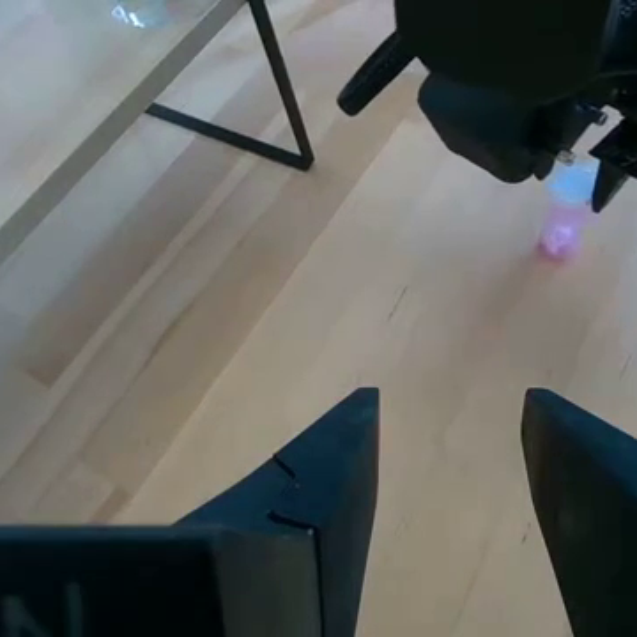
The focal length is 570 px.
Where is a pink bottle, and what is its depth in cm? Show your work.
Pixel: (556, 232)
Edge pixels: (551, 209), (595, 216)
Size in the image = √((595 - 551)² + (216 - 209)²) = 45 px
Real size ≈ 2.9 cm
Depth = focal length · real size / size in the image = 570 · 2.9 / 45 = 36.7 cm
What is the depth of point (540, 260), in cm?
37.1
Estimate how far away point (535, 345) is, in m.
0.345
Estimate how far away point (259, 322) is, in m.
0.368
